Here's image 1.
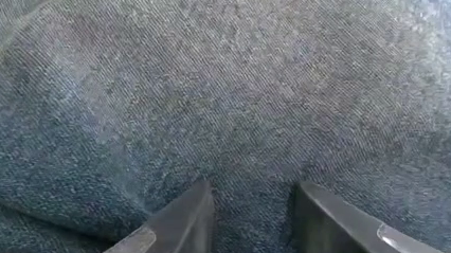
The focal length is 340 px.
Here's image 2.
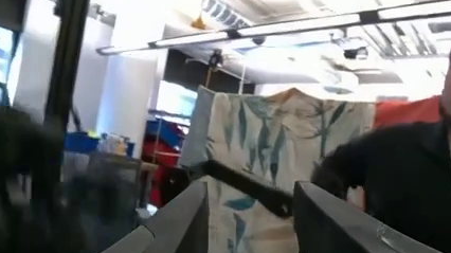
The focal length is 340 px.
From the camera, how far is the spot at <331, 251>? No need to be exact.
8 cm
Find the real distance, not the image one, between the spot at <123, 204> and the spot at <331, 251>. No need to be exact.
26 cm
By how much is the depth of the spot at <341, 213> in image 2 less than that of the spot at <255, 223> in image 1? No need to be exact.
2 cm
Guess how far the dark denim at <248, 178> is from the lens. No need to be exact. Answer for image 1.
11 cm
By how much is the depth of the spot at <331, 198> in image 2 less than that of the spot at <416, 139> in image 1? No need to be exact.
3 cm
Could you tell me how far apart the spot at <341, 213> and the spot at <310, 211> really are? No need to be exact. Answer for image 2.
1 cm
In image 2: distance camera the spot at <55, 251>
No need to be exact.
26 cm
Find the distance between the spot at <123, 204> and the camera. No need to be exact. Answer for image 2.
30 cm
